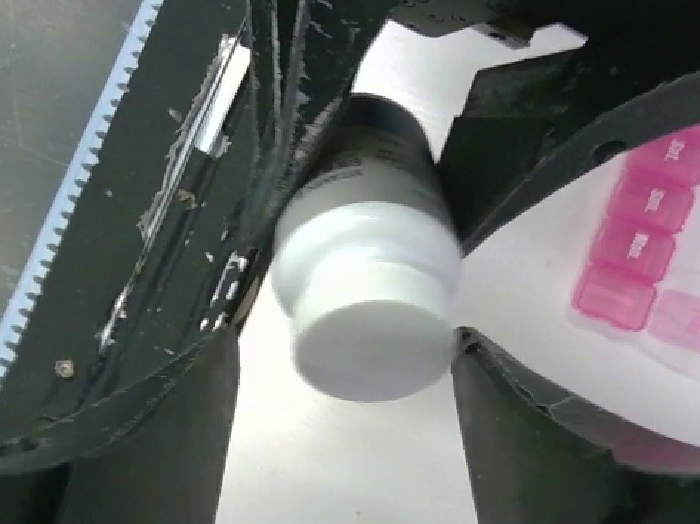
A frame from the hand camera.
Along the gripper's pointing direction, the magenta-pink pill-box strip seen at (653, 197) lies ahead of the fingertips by 146 millimetres.
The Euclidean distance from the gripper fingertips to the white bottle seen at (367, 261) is 28 millimetres.
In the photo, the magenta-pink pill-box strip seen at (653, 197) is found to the right of the gripper.
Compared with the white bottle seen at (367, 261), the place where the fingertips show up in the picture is lower.
